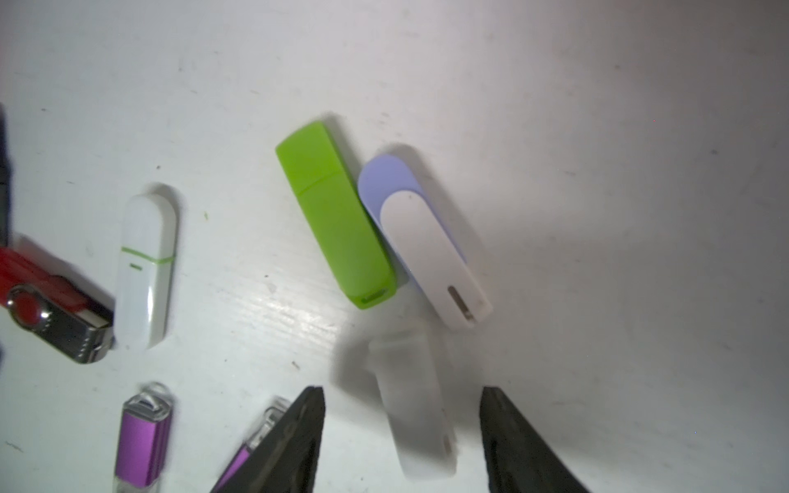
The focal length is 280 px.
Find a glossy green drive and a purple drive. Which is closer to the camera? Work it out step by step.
Glossy green drive: at (308, 155), depth ≈ 8.6 cm
Purple drive: at (146, 416), depth ≈ 11.0 cm
Depths: 8.6 < 11.0
Answer: glossy green drive
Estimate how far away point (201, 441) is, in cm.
11.8
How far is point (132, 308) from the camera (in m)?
0.104
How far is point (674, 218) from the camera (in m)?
0.086
